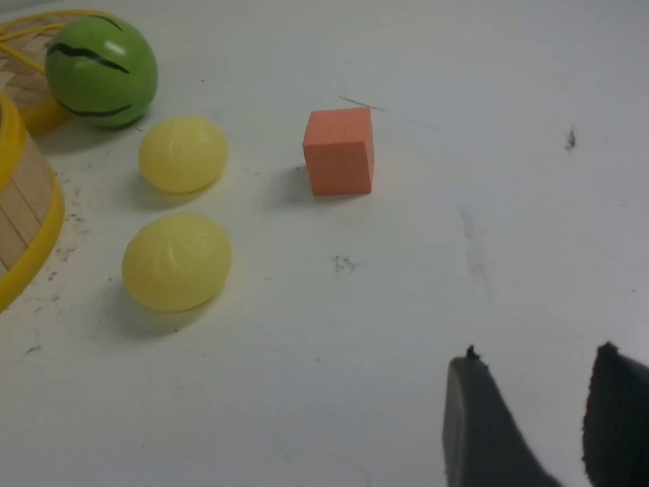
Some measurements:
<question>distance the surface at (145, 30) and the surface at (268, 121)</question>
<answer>about 9.3 inches</answer>
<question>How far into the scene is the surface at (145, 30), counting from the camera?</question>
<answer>about 22.9 inches</answer>
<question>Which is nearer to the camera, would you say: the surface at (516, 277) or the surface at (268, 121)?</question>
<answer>the surface at (516, 277)</answer>
